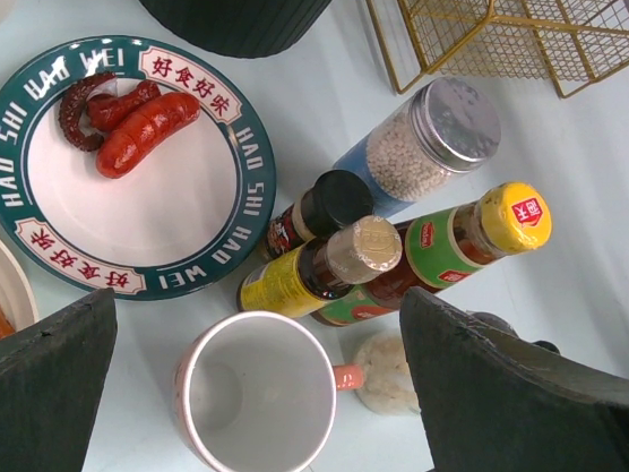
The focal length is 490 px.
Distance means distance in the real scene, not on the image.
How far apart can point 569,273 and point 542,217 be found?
33.8cm

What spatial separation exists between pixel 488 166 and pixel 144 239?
1.184ft

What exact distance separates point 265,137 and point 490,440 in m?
0.315

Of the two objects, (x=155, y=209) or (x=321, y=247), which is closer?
(x=321, y=247)

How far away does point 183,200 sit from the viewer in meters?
0.350

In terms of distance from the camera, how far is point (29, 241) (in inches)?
11.00

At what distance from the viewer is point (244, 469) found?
0.232 m

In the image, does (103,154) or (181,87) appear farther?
(181,87)

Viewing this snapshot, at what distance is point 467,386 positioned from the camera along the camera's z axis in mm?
104

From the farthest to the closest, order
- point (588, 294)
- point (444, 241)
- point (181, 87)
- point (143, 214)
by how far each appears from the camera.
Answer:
1. point (588, 294)
2. point (181, 87)
3. point (143, 214)
4. point (444, 241)

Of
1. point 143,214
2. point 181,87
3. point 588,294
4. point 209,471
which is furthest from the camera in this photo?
point 588,294

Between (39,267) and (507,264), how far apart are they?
0.412 meters

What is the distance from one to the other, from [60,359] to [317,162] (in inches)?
13.38

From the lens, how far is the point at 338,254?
23.9 cm

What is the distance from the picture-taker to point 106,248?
0.315 meters

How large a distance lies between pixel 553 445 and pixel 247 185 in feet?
1.034

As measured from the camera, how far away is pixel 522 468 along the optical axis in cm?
8.4

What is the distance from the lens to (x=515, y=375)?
0.282 feet

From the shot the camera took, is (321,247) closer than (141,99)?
Yes

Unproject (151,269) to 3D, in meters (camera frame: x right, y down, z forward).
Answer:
(-0.111, 0.023, 0.320)

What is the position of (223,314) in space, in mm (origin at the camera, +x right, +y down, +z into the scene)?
(-66, 56, 345)

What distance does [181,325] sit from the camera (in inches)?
12.94

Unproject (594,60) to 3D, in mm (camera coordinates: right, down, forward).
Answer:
(357, -226, 664)
